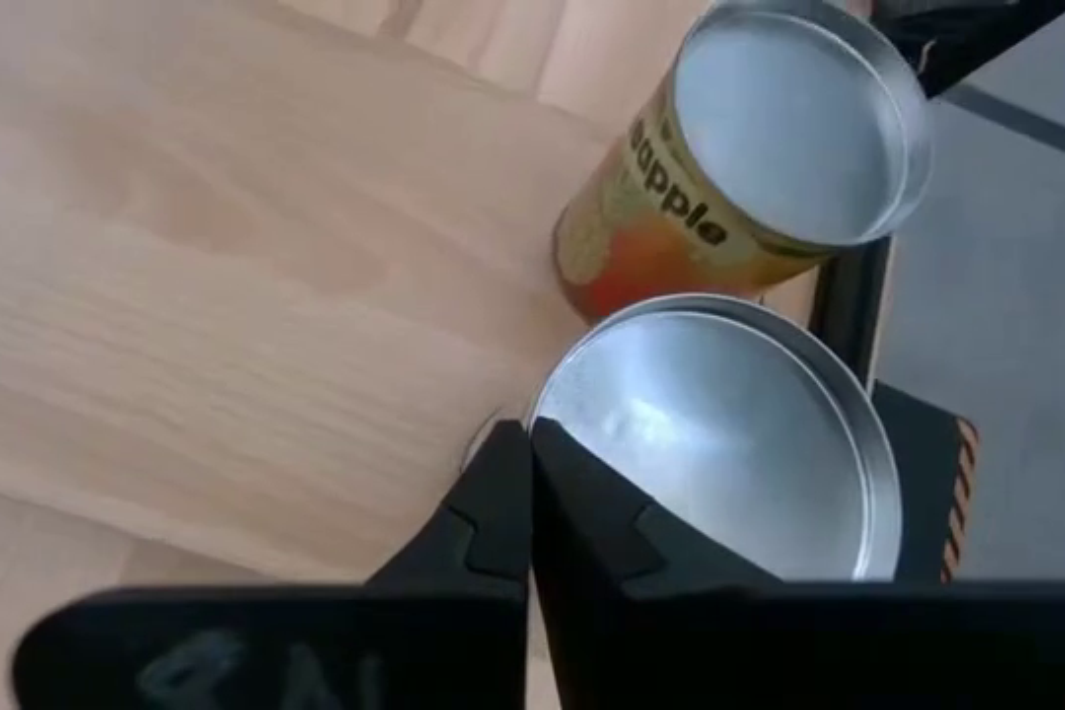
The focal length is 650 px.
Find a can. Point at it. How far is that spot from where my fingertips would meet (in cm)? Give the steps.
Where the fingertips would meet: pixel (530, 462), depth ≈ 10.9 cm
Can: pixel (764, 170), depth ≈ 15.2 cm
Forward = object depth - fingertip depth = 15.2 - 10.9 = 4.3 cm
Right of the fingertips ≈ 6.0 cm
Down from the fingertips ≈ -6.2 cm
Straight-line distance = sqrt(forward^2 + right^2 + down^2) = sqrt(4.3^2 + 6.0^2 + (-6.2)^2) = 9.6 cm
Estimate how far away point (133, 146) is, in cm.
22.5
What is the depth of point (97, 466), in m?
0.200
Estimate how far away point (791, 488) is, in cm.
13.5
